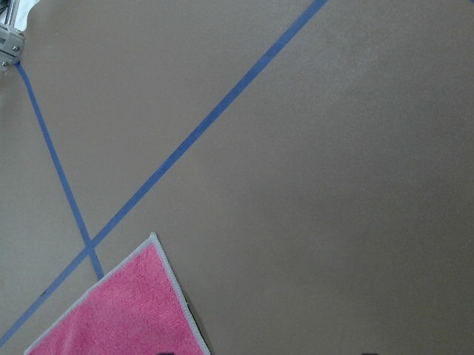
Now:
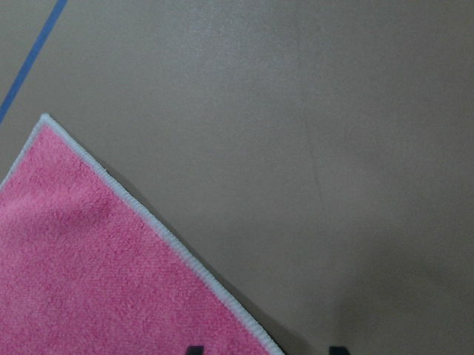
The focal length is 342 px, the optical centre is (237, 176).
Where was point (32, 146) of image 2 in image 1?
[140, 255]
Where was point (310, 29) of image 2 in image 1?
[364, 280]
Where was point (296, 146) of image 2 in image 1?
out of view
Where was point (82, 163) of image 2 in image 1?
[172, 289]
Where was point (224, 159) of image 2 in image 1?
[273, 345]
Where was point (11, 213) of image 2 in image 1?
[115, 299]
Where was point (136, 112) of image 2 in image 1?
[218, 271]
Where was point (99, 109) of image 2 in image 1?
[192, 252]
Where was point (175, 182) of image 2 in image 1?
[233, 341]
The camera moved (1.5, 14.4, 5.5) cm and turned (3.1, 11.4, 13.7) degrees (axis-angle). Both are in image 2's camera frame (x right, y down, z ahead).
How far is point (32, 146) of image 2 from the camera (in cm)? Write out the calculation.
Match in image 1: (140, 255)
Lens distortion: small
Without the rotation = (140, 255) rotated by (-3.1, -11.4, -13.7) degrees = (86, 313)
Disparity in y = 313 - 146 = 167 px
Pixels from centre = 313 - 176 = 137 px
Depth = (focal length * move down - pixels from centre * move ahead) / disparity = (342 * 14.4 - 137 * 5.5) / 167 = (4924.8 - 753.5) / 167 = 4171.3 / 167 = 25.0 cm
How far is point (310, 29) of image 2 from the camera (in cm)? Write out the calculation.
Match in image 1: (364, 280)
Lens distortion: small
Without the rotation = (364, 280) rotated by (-3.1, -11.4, -13.7) degrees = (315, 270)
Disparity in y = 270 - 29 = 241 px
Pixels from centre = 270 - 176 = 94 px
Depth = (focal length * move down - pixels from centre * move ahead) / disparity = (342 * 14.4 - 94 * 5.5) / 241 = (4924.8 - 517) / 241 = 4407.8 / 241 = 18.3 cm
